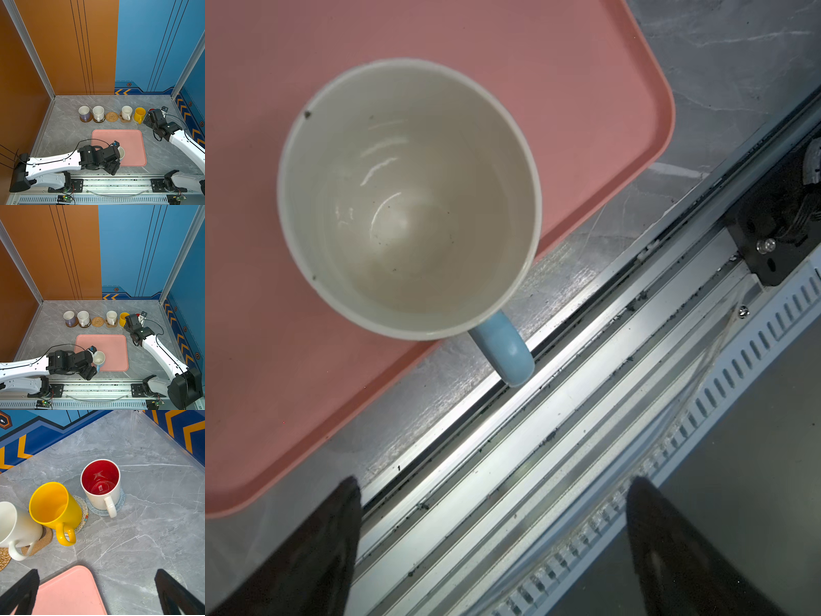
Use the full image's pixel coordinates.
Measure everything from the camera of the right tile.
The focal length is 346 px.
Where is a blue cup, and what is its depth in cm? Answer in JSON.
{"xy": [406, 198], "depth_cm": 19.7}
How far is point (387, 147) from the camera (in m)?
0.146
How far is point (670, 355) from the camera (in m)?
0.264
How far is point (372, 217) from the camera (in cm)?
19.3
